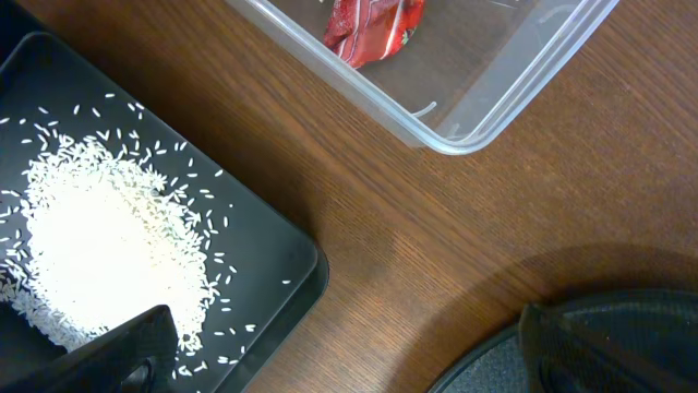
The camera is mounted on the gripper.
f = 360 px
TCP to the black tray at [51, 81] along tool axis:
6.9 in.
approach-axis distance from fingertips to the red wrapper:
6.7 in.
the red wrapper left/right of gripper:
Right.
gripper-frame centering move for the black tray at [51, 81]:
7.9 in left; 1.5 in up.
